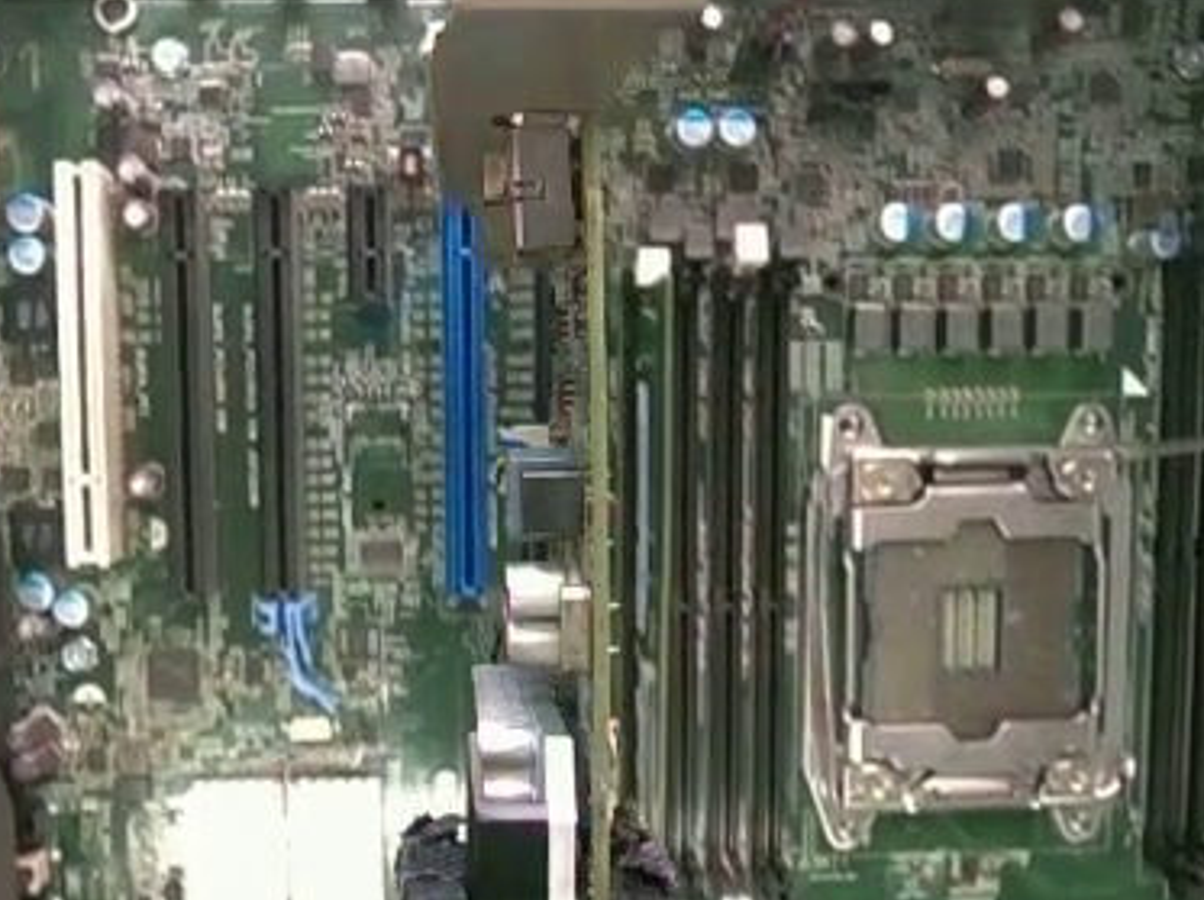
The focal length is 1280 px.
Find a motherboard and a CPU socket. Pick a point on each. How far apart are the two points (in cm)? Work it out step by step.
Motherboard: pixel (957, 288), depth ≈ 28.7 cm
CPU socket: pixel (969, 569), depth ≈ 29.0 cm
Gap in the image plane ≈ 6.4 cm
Depth gap = 29.0 - 28.7 = 0.3 cm
Total distance = √(gap in the image plane² + depth gap²) = √(6.4² + 0.3²) = 6.4 cm
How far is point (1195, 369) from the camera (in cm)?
28.8
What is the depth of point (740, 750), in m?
0.29
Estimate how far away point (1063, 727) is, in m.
0.29
